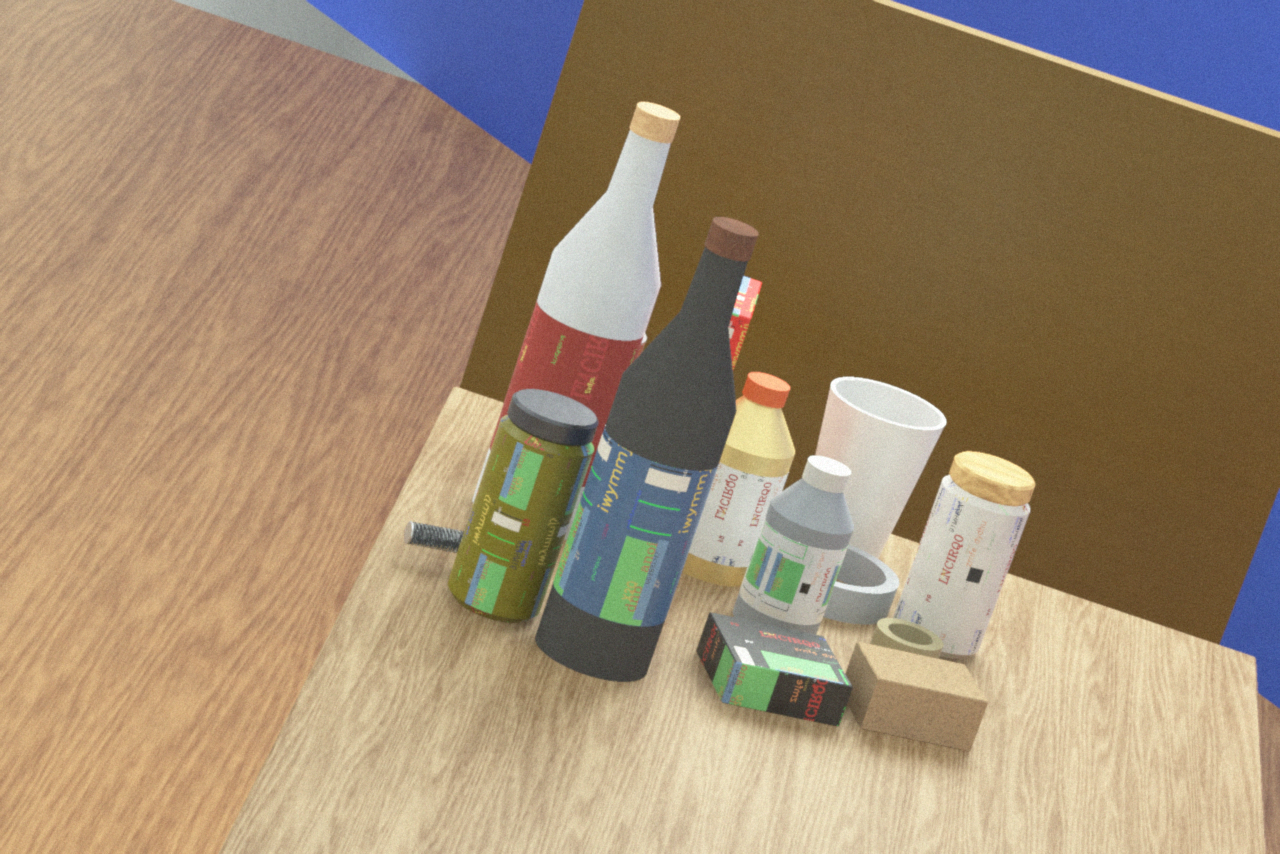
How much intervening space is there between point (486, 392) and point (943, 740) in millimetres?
786

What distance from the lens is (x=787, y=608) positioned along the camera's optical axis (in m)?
3.15

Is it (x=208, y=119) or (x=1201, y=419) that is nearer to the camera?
(x=1201, y=419)

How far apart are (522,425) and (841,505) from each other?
0.869 feet

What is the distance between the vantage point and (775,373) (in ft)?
12.19

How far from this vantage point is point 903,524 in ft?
12.28

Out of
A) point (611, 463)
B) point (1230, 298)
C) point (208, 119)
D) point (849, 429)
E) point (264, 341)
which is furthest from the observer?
point (208, 119)

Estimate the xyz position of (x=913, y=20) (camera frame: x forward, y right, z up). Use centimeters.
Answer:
(362.2, 21.1, 31.3)

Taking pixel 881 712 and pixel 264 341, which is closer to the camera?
pixel 881 712

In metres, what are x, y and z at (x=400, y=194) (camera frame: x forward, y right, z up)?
(7.185, -0.366, 0.355)

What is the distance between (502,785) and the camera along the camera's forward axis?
2786 mm

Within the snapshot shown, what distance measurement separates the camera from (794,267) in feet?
12.11

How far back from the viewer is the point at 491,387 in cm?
374.5

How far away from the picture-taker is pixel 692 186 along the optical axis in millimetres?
3679

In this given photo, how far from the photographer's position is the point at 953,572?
320.0 centimetres

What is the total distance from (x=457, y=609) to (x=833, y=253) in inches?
29.67

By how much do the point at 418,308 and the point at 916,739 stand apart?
12.087ft
